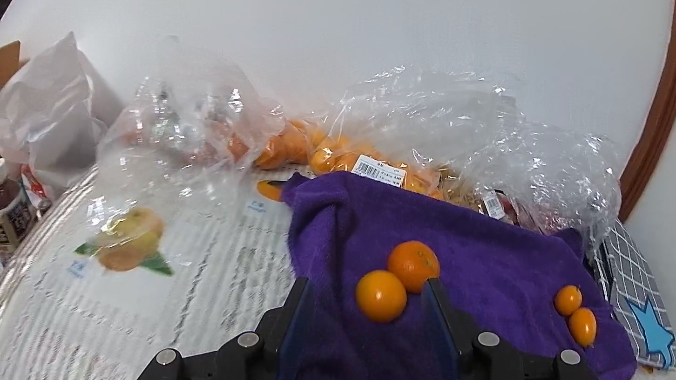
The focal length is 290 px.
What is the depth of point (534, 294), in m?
0.264
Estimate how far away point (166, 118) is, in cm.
20.2
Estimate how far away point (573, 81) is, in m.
0.386
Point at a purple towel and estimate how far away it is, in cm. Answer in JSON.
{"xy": [366, 377], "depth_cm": 12.9}
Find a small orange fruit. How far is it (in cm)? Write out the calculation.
Position in the image: (381, 293)
Edge pixels: (361, 309), (401, 282)
Size in the image = sqrt((401 - 361)^2 + (309 - 282)^2) = 48 px
Real size ≈ 3.1 cm
Depth = focal length * real size / size in the image = 290 * 3.1 / 48 = 18.7 cm
